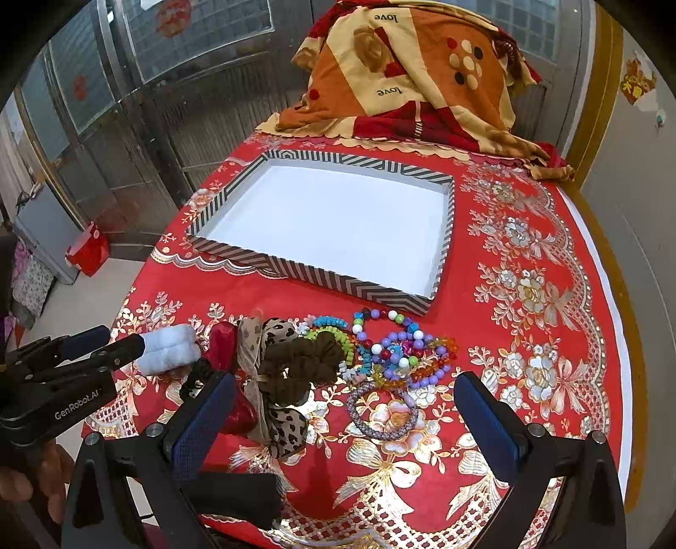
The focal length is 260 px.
Now find how far point x=338, y=212 is from point x=258, y=393. In cm, please. Leave out the unit.
Answer: 25.3
If I'm looking through this camera, how far away is point x=337, y=245 (cm)? Leave out the unit.
Answer: 31.3
Point x=487, y=228: less than 20 cm from camera?
Answer: Nope
Estimate the distance from the camera to point x=358, y=317. In cm, please. Leave out the unit.
Answer: 25.3
Does point x=338, y=212 sit beyond the 20 cm mark from the camera?
Answer: Yep
Find the depth of point x=381, y=406. In cm, please. Leave out the unit.
Answer: 21.8
How far into the scene is point x=258, y=393, counting from the camera (cm)? Leave out the unit.
Answer: 20.3
